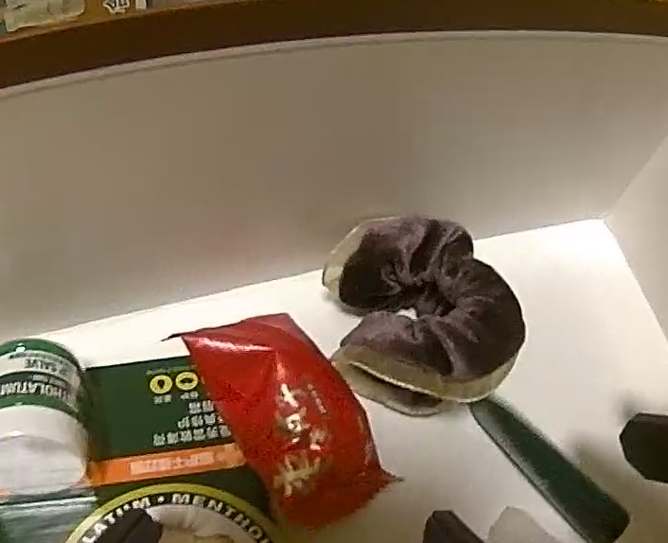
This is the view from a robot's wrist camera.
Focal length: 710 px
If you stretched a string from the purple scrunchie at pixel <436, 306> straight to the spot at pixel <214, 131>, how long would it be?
roughly 8.2 cm
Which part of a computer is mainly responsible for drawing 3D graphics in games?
The graphics card (GPU)
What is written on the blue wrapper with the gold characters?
The wrapper with gold characters is red, not blue, and its writing is hard to read clearly.
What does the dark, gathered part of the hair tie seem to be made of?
Velvet or velvety fabric
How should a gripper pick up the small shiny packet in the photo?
Pinch it gently so the wrapper doesn't tear and whatever is inside isn't crushed.
